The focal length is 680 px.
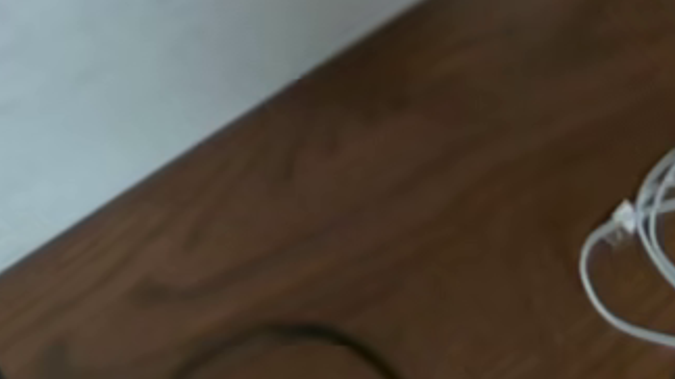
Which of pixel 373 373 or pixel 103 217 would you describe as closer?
pixel 373 373

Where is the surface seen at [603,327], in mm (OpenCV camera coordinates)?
(145, 76, 372)

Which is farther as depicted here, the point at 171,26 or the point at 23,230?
the point at 23,230

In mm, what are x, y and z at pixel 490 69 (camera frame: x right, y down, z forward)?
(101, -79, 450)

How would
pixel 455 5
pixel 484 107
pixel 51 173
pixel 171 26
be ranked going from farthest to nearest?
pixel 455 5 > pixel 484 107 > pixel 51 173 > pixel 171 26

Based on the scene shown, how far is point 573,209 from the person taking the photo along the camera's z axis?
1.316ft

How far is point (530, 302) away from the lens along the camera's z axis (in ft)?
1.262

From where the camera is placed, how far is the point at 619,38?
1.448 ft

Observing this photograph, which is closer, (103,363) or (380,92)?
(103,363)

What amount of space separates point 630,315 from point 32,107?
0.344m

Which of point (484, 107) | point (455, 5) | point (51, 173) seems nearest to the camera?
point (51, 173)

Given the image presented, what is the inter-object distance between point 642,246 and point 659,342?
0.177 ft

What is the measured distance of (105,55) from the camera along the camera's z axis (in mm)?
363

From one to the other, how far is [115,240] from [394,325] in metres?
0.195

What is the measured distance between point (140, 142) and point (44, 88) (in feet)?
0.273

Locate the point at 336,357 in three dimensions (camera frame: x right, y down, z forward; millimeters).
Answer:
(-1, 97, 393)

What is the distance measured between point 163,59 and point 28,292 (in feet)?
0.617

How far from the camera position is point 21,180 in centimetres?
39.8

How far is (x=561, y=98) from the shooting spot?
1.417ft

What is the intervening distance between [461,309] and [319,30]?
200mm

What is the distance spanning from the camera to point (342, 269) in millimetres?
413

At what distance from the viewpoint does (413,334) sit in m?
0.390

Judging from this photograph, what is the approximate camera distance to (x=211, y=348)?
16.09 inches
